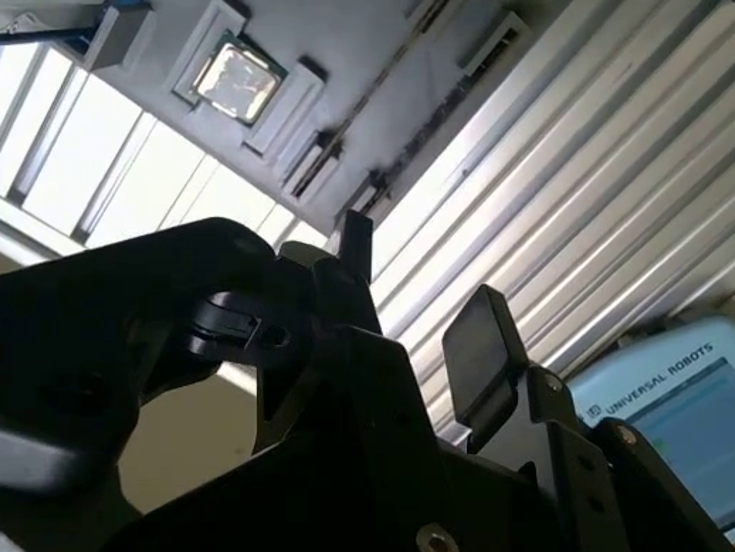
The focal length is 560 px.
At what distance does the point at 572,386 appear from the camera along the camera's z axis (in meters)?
0.367

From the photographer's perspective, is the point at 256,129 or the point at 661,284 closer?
the point at 256,129

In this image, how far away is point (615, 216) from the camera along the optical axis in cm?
34.1

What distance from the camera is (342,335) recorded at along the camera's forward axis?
92 millimetres

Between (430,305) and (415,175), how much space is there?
0.092m

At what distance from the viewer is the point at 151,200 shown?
0.341m

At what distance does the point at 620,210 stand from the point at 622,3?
117 mm

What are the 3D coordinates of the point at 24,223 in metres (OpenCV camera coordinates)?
(-0.207, -0.032, 0.349)

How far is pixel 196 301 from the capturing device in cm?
9.4

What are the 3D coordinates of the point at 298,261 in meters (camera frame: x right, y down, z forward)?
(-0.014, -0.003, 0.119)

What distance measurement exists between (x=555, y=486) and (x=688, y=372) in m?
0.331

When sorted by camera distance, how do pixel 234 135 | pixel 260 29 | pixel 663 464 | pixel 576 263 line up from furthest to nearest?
pixel 576 263, pixel 234 135, pixel 260 29, pixel 663 464

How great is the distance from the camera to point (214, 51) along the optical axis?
28.6 centimetres

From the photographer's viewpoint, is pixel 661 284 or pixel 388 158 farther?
pixel 661 284

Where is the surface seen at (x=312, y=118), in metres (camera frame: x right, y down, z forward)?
(-0.029, -0.085, 0.309)

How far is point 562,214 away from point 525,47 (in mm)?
102

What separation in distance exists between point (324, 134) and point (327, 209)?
0.144 feet

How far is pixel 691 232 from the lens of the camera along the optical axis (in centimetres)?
34.6

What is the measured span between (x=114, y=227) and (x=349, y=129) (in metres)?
0.158

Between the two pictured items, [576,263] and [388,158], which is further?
[576,263]

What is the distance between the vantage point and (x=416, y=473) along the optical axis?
0.071m

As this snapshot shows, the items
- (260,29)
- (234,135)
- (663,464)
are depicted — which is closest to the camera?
(663,464)

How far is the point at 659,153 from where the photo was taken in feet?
1.060
